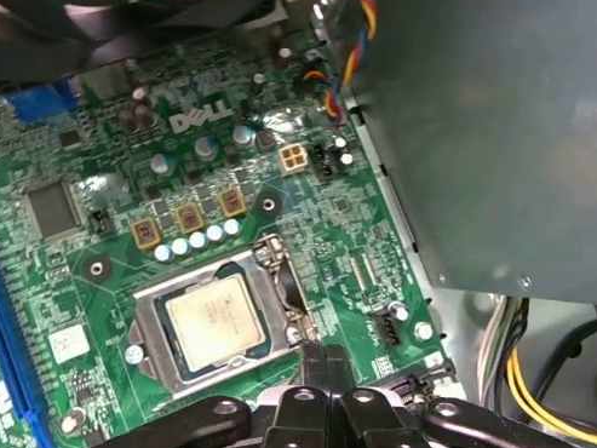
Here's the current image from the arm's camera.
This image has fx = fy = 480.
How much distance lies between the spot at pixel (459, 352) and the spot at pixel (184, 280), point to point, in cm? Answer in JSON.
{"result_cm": 13.0}
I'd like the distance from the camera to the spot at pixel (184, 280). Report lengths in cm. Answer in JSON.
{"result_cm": 19.5}
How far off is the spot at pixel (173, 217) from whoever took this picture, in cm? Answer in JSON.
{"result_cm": 20.1}
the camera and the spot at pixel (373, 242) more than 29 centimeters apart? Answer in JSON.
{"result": false}
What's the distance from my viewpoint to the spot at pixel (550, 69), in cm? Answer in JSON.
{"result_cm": 10.8}
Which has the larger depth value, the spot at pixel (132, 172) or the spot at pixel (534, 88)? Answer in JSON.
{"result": "spot at pixel (132, 172)"}
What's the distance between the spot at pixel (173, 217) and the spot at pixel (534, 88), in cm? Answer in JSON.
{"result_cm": 14.2}
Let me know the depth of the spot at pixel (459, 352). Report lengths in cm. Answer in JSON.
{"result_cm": 22.3}
